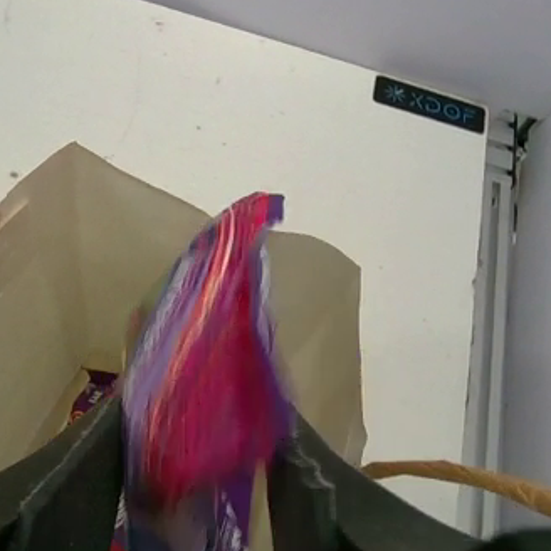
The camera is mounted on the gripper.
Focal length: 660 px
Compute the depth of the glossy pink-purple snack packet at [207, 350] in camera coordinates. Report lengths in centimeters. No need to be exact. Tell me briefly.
I'd estimate 13 centimeters.
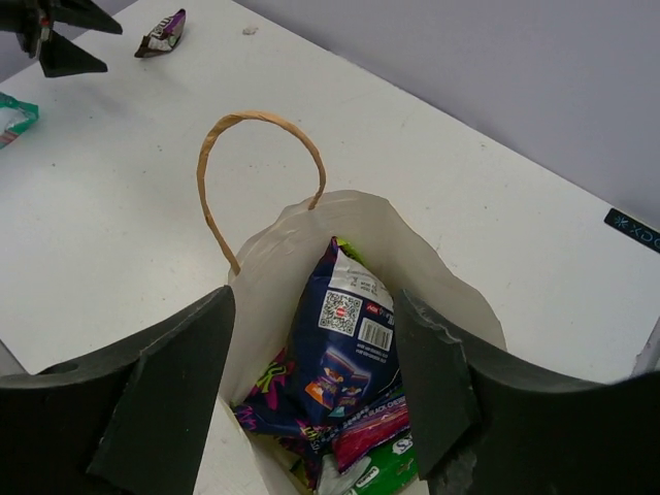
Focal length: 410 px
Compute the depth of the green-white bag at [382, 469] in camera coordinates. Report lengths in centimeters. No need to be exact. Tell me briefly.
I'd estimate 34 centimeters.
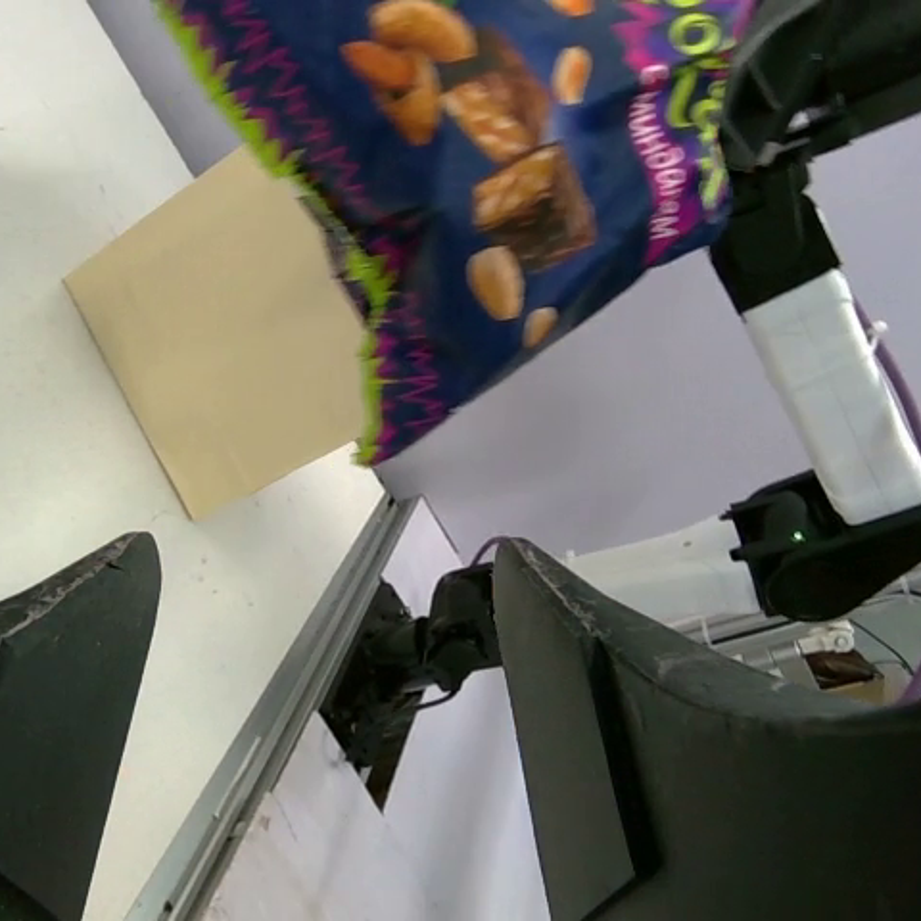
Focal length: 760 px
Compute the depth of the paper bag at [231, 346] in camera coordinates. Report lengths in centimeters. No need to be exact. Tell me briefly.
I'd estimate 52 centimeters.
